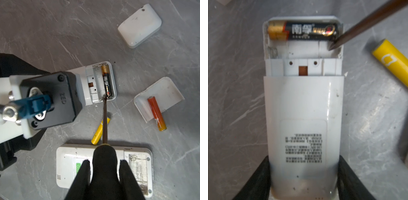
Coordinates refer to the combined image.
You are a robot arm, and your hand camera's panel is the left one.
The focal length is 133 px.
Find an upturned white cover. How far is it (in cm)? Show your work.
Location: (168, 91)
Edges: (138, 110), (176, 86)
Span in the image = √((176 − 138)² + (110 − 86)²) = 45 px
Physical span ≈ 5.8 cm
Distance = focal length × physical span / span in the image = 133 × 5.8 / 45 = 17.1 cm
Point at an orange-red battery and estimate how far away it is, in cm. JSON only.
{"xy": [156, 113], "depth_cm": 17.4}
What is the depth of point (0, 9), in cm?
27.8
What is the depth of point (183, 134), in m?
0.172
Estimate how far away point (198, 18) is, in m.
0.178
